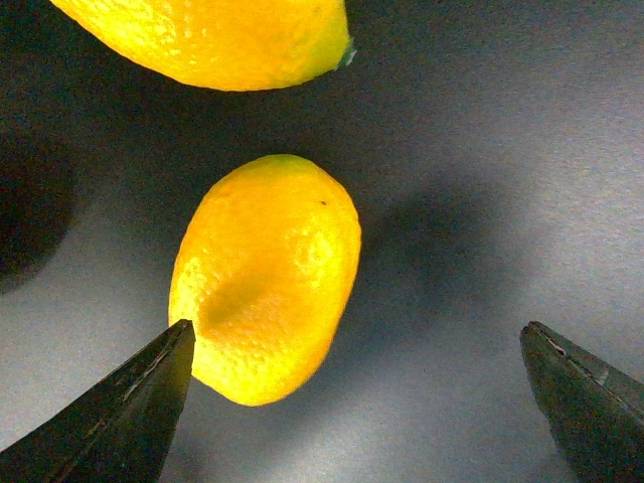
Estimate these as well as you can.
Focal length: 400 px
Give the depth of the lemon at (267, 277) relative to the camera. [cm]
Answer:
Approx. 10.8 cm.
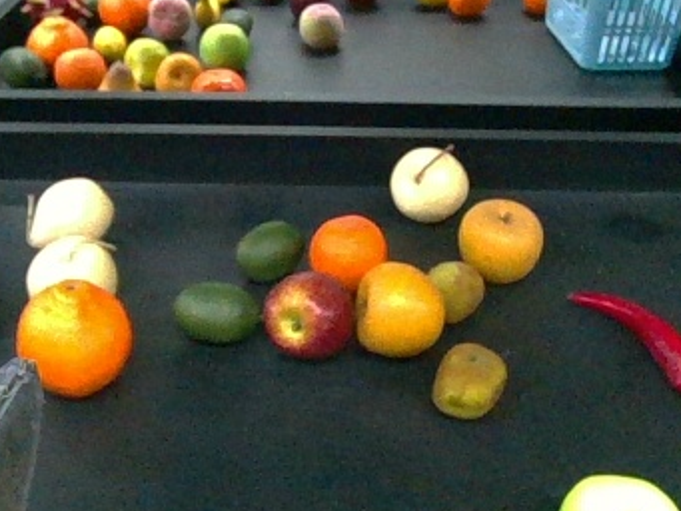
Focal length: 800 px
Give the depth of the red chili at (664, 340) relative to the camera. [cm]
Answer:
Approx. 76.7 cm.
